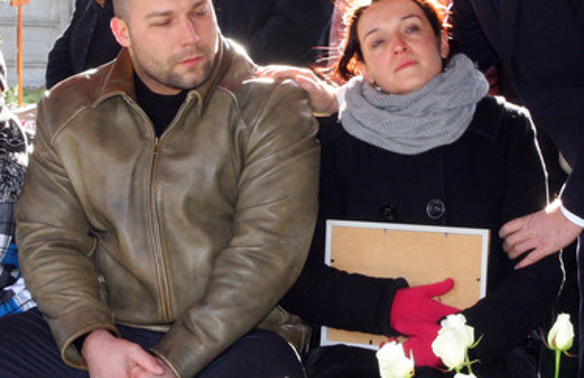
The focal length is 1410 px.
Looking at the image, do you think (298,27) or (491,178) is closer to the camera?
(491,178)

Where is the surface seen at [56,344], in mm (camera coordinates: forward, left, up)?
(3523, 583, -387)

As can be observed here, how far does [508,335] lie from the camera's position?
3.39 m

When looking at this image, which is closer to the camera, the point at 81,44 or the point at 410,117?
the point at 410,117

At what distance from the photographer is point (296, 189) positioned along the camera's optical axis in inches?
141

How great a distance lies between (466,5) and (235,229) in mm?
826

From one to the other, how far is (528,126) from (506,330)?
1.85 feet

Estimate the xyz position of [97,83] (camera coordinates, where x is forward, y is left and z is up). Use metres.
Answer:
(3.71, 0.51, 0.28)

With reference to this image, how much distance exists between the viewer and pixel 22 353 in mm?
3509

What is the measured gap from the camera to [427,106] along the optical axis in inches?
141

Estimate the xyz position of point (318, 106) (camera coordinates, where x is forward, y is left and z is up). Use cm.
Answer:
(373, -7, 22)

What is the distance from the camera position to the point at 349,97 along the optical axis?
12.1 ft

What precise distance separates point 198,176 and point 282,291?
36 centimetres

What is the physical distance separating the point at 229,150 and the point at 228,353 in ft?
1.72

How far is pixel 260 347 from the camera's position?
3474mm

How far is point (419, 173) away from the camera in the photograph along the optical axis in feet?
11.9

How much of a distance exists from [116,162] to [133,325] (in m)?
0.42

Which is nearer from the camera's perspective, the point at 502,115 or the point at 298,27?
the point at 502,115

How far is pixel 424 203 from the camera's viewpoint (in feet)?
11.8

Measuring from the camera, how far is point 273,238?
3511mm

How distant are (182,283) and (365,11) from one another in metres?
0.85
